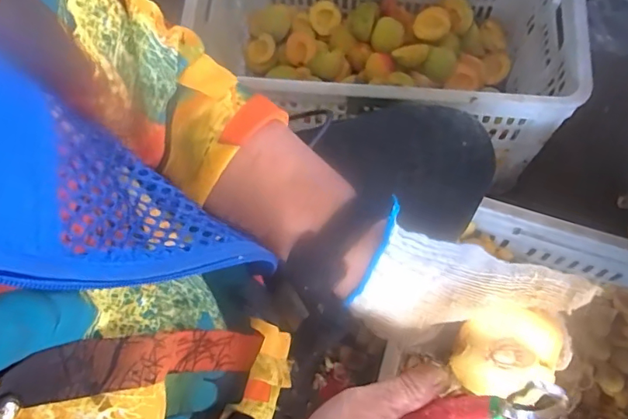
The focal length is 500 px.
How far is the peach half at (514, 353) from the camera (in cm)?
29.7
